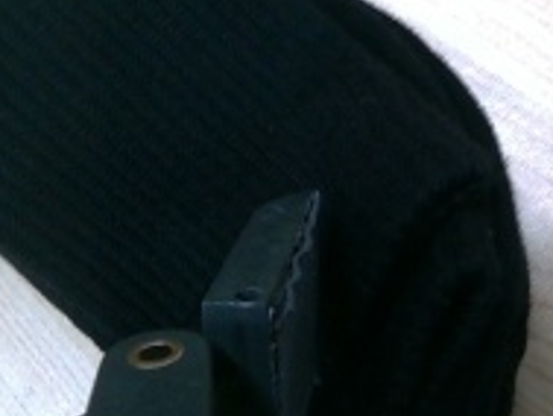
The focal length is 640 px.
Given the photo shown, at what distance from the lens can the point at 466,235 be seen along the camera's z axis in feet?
0.307

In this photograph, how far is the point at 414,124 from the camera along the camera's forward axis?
0.099m

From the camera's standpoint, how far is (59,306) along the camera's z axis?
0.116 metres

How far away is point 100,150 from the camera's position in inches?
4.32

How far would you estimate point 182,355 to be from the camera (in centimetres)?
6.9

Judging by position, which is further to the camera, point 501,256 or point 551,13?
point 551,13

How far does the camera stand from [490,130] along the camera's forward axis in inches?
4.85

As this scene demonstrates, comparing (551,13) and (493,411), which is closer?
(493,411)

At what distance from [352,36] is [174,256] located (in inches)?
1.86

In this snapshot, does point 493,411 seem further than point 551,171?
No

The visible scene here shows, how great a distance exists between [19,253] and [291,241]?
5.6cm

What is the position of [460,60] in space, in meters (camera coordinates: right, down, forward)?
(0.039, -0.031, 0.128)

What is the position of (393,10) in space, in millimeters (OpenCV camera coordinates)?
(25, -43, 135)

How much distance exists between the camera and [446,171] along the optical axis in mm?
95

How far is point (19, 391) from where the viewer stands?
15.1 cm

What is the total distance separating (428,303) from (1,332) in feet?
0.342

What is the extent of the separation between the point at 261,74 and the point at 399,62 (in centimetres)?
2.4

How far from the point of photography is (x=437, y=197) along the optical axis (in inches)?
3.70

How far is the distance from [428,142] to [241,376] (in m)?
0.047

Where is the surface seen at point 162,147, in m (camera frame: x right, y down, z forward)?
(-0.018, -0.010, 0.108)

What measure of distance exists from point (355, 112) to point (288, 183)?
0.61 inches
